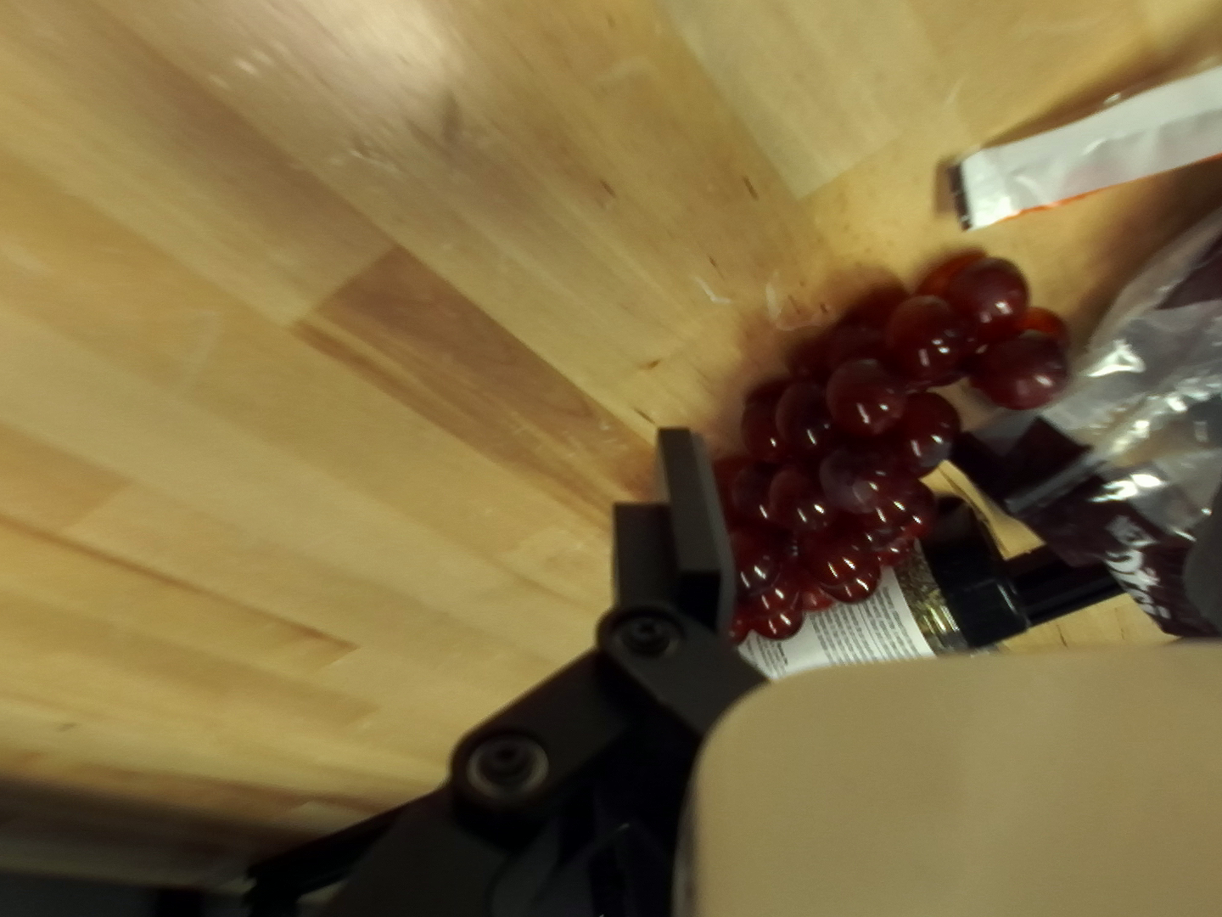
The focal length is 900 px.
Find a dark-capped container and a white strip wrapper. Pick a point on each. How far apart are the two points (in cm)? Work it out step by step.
Dark-capped container: at (846, 632), depth ≈ 28.6 cm
White strip wrapper: at (1182, 128), depth ≈ 18.7 cm
Gap in the image plane ≈ 12.9 cm
Depth gap = 28.6 - 18.7 = 9.9 cm
Straight-line distance = √(gap in the image plane² + depth gap²) = √(12.9² + 9.9²) = 16.3 cm
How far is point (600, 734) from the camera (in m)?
0.097
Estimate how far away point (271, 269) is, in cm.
19.0
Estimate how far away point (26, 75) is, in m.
0.152
